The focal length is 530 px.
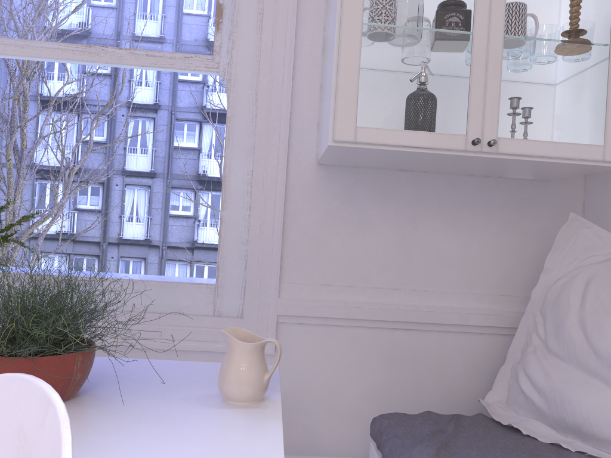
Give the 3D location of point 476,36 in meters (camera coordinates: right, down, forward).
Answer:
(0.46, -0.52, 1.42)

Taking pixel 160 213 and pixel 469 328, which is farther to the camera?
pixel 160 213

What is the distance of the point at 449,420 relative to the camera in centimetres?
153

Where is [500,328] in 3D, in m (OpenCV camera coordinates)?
(0.67, 0.34, 1.81)

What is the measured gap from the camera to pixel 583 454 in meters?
1.31

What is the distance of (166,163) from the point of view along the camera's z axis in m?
5.05

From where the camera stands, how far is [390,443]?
137 cm

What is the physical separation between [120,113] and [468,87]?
4.29 metres

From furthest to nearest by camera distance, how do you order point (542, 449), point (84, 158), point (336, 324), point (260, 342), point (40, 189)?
1. point (40, 189)
2. point (84, 158)
3. point (336, 324)
4. point (542, 449)
5. point (260, 342)

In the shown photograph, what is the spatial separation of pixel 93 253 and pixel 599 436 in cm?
461

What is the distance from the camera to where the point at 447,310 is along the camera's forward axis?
1795mm

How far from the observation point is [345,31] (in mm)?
1397

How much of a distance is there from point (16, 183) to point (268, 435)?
309 centimetres

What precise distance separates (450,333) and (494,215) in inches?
17.0

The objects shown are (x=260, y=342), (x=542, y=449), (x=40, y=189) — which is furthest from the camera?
(x=40, y=189)

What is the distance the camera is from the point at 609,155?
1442mm

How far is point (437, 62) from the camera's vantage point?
1.41m

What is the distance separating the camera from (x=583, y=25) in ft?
4.73

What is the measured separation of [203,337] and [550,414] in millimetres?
1061

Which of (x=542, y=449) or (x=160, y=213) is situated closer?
(x=542, y=449)

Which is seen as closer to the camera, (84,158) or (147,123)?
(84,158)

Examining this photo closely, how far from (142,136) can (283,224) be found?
3.68m

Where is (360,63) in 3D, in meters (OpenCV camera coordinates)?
(0.14, -0.44, 1.40)
